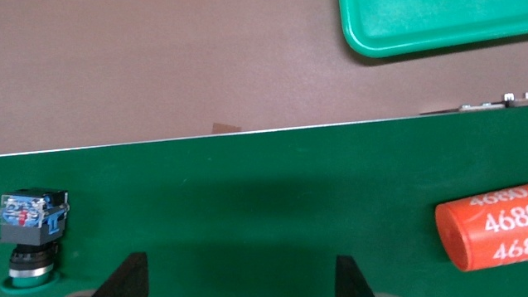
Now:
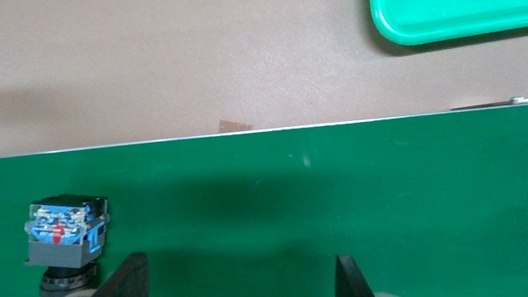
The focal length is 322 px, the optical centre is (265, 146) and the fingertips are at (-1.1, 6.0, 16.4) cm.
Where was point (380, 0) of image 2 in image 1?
[351, 18]
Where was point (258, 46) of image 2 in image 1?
[246, 58]
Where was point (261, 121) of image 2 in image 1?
[248, 124]
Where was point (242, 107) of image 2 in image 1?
[232, 111]
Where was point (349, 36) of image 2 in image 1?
[326, 48]
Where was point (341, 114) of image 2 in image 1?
[319, 117]
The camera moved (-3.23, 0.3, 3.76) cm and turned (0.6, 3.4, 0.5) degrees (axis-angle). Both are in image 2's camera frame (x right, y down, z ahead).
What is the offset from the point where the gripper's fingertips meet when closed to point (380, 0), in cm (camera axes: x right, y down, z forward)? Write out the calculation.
Match in image 1: (351, 18)
Lens distortion: small
Corrected for the turn = (351, 18) rotated by (-0.6, -3.4, -0.5) degrees = (329, 23)
Shift in x = 329 - 380 = -51 px
Pixels from centre = 329 - 265 = 64 px
Depth = (focal length * move right - pixels from centre * move ahead) / shift = (322 * (-3.23) - 64 * 3.76) / (-51) = (-1040.06 - 240.64) / (-51) = -1280.7 / (-51) = 25.1 cm
Right of the camera ≈ 9.1 cm
Down from the camera ≈ -11.5 cm
Offset = (right, down, depth) - fingertips = (9.1, -11.5, 25.1) - (-1.1, 6.0, 16.4) = (10.2, -17.5, 8.7) cm
Would closing now pinch that exact spot? no
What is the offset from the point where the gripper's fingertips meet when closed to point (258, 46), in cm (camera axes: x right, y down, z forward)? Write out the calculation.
Match in image 1: (246, 58)
Lens distortion: small
Corrected for the turn = (246, 58) rotated by (-0.6, -3.4, -0.5) degrees = (226, 61)
Shift in x = 226 - 258 = -32 px
Pixels from centre = 226 - 265 = -39 px
Depth = (focal length * move right - pixels from centre * move ahead) / shift = (322 * (-3.23) - (-39) * 3.76) / (-32) = (-1040.06 - (-146.64)) / (-32) = -893.42 / (-32) = 27.9 cm
Right of the camera = (x - centre x) * depth / focal length = (258 - 265) * 27.9 / 322 = -0.6 cm
Down from the camera = (y - centre y) * depth / focal length = (46 - 146) * 27.9 / 322 = -8.7 cm
Offset = (right, down, depth) - fingertips = (-0.6, -8.7, 27.9) - (-1.1, 6.0, 16.4) = (0.5, -14.7, 11.5) cm
Would closing now pinch that exact spot? no
